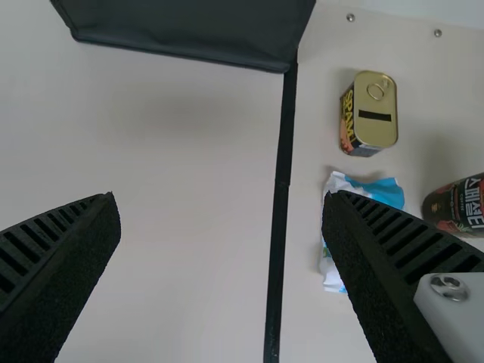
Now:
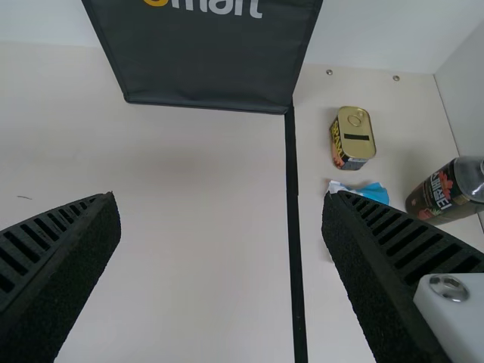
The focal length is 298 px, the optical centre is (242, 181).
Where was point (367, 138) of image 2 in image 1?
[389, 118]
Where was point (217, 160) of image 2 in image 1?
[190, 131]
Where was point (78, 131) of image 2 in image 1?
[7, 77]
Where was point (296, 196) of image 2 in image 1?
[286, 186]
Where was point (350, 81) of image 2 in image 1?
[376, 33]
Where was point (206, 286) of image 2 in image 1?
[162, 295]
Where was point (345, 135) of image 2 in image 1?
[360, 112]
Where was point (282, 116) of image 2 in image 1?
[281, 75]
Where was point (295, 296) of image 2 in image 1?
[270, 313]
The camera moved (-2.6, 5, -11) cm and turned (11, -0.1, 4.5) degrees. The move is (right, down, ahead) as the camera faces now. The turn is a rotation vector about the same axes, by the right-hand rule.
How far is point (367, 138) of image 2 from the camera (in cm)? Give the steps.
Same point in image 1: (389, 118)
Lens distortion: small
Corrected for the turn = (389, 118) rotated by (-11, 0.1, -4.5) degrees = (383, 165)
Parallax in y = 165 - 138 = 27 px
Pixels from centre = 165 - 181 = -16 px
Depth = (focal length * move down - pixels from centre * move ahead) / parallax = (298 * 5 - (-16) * (-11)) / 27 = (1490 - 176) / 27 = 1314 / 27 = 48.7 cm
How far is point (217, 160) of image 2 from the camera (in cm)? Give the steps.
Same point in image 1: (190, 131)
Lens distortion: small
Corrected for the turn = (190, 131) rotated by (-11, 0.1, -4.5) degrees = (190, 193)
Parallax in y = 193 - 160 = 33 px
Pixels from centre = 193 - 181 = 12 px
Depth = (focal length * move down - pixels from centre * move ahead) / parallax = (298 * 5 - 12 * (-11)) / 33 = (1490 - (-132)) / 33 = 1622 / 33 = 49.2 cm
